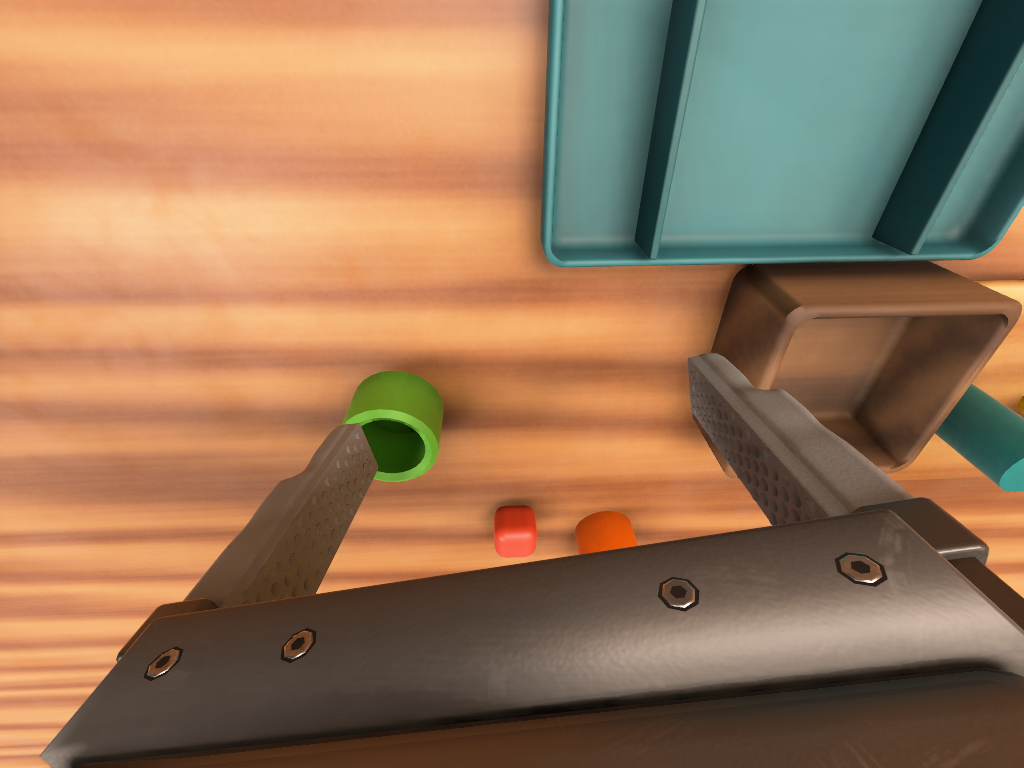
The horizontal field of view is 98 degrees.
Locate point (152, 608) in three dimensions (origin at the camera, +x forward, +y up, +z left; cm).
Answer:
(33.1, -16.6, 26.7)

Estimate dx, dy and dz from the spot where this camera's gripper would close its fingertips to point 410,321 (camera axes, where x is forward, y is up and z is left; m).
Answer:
(0.050, 0.039, 0.050)

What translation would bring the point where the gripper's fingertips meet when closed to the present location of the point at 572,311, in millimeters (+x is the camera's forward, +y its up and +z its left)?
(51, 44, -24)

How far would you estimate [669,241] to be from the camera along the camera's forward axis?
0.599ft

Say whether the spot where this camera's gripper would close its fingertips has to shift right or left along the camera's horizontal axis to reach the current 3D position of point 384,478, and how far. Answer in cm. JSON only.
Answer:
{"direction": "left", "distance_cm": 6.5}

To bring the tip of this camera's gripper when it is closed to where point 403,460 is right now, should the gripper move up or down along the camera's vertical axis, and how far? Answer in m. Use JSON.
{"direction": "down", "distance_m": 0.027}

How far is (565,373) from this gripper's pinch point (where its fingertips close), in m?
0.08

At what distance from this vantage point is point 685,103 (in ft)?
0.45

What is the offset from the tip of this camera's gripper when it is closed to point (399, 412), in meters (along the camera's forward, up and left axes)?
(0.042, -0.001, 0.053)

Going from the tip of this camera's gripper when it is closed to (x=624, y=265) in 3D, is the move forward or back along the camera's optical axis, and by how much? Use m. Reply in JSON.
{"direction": "forward", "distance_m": 0.021}

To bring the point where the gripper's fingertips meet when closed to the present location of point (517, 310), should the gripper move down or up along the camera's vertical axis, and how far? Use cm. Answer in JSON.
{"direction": "up", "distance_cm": 4.4}

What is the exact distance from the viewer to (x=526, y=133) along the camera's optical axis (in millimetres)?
161

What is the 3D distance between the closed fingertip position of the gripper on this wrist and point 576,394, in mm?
85

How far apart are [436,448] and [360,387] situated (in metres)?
0.05

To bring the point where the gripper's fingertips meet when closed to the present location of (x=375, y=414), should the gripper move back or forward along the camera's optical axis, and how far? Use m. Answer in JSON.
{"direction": "forward", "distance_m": 0.041}

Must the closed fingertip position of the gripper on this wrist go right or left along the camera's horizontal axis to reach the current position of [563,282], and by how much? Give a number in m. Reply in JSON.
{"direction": "right", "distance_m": 0.019}

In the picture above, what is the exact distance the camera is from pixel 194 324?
0.651ft

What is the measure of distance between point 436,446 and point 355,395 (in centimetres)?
4.7

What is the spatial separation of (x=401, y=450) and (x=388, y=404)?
4.1 centimetres

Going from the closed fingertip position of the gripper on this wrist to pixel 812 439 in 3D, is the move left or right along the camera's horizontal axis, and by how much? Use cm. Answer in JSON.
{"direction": "right", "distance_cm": 5.9}
